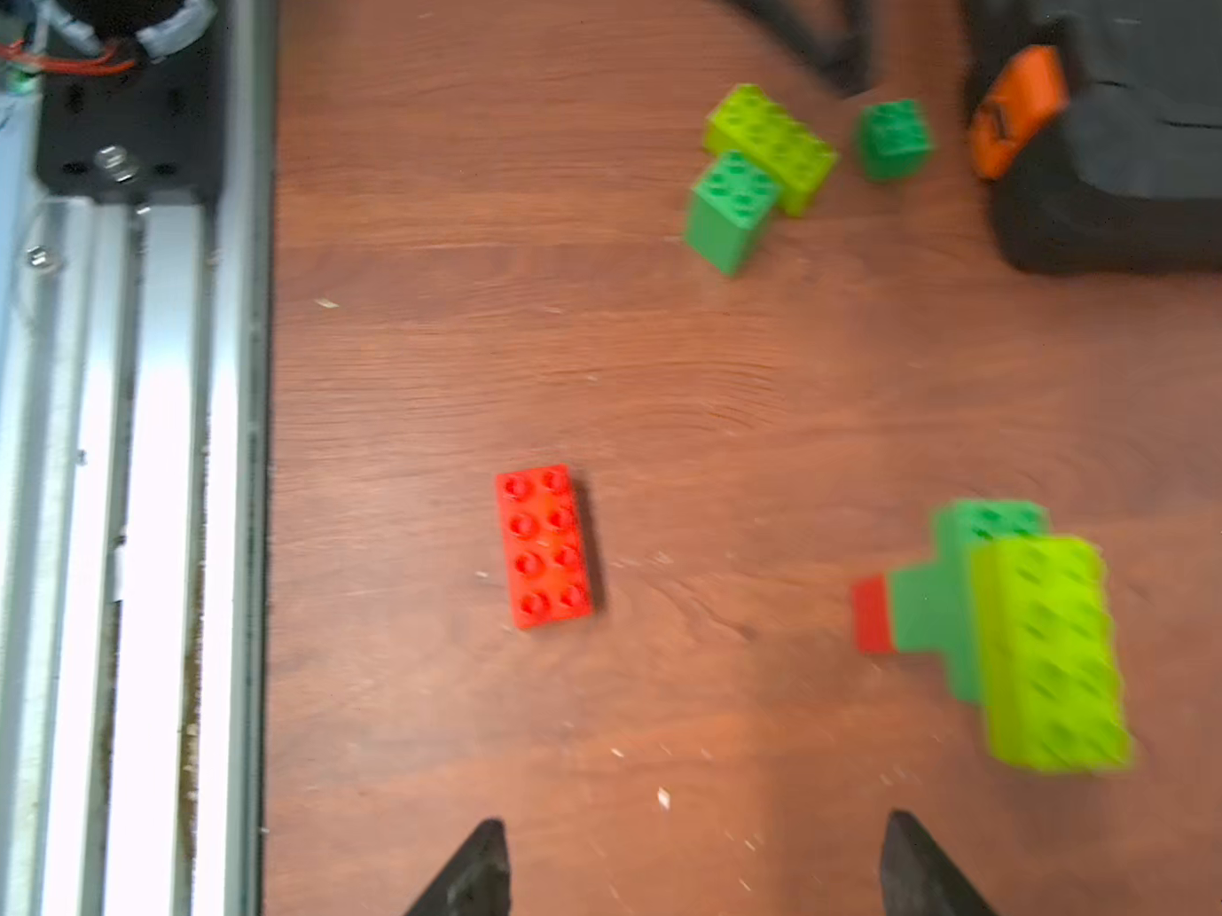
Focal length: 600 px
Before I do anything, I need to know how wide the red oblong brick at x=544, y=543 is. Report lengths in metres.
0.034 m
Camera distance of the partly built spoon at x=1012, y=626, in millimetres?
181 mm
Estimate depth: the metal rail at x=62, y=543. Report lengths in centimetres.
23.8 cm
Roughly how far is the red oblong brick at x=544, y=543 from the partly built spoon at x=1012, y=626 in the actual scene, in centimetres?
17.8 cm
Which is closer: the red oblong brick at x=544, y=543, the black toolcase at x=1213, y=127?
the red oblong brick
